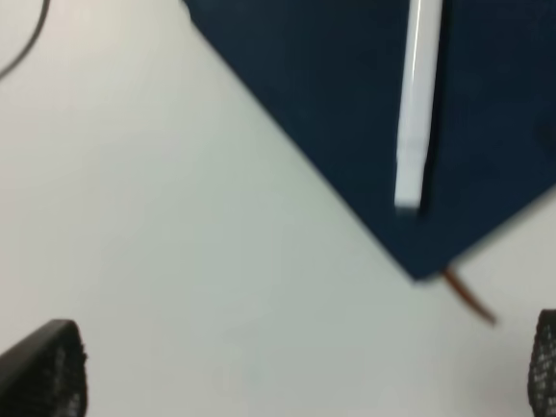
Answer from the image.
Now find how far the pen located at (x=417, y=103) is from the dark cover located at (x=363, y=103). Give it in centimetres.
3.0 centimetres
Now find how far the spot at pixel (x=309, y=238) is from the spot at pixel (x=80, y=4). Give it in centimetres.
18.9 centimetres
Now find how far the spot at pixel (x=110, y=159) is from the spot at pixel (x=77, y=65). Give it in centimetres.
5.7 centimetres
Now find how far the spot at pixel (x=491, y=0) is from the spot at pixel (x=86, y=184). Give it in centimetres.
24.9 centimetres
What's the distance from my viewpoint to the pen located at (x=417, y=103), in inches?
11.9 inches
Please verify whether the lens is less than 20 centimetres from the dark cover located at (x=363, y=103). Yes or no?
no
